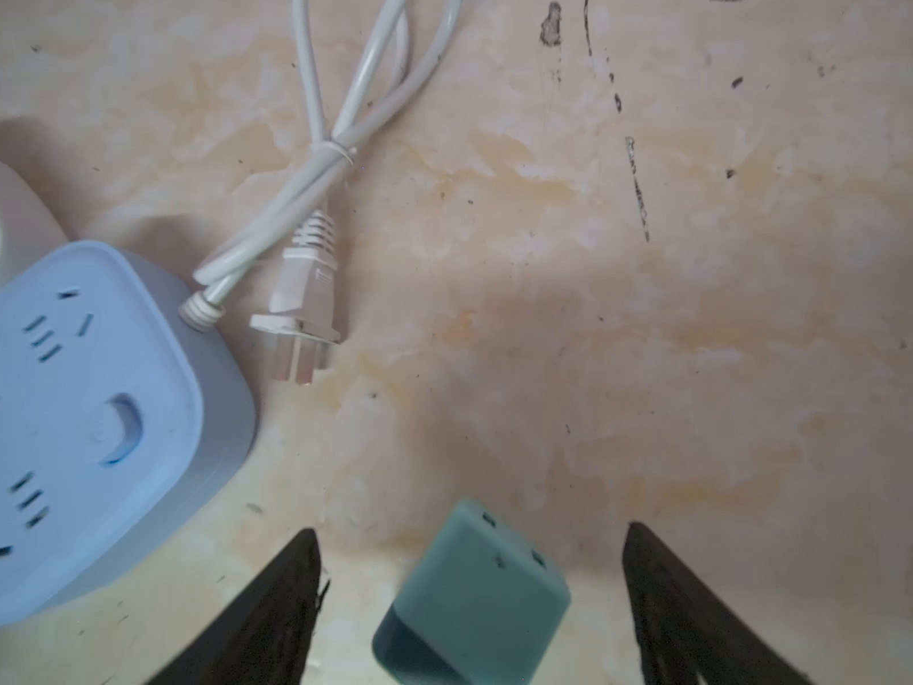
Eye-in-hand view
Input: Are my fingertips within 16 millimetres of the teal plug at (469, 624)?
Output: no
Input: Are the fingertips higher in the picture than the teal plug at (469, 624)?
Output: yes
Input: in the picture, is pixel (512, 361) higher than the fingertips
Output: yes
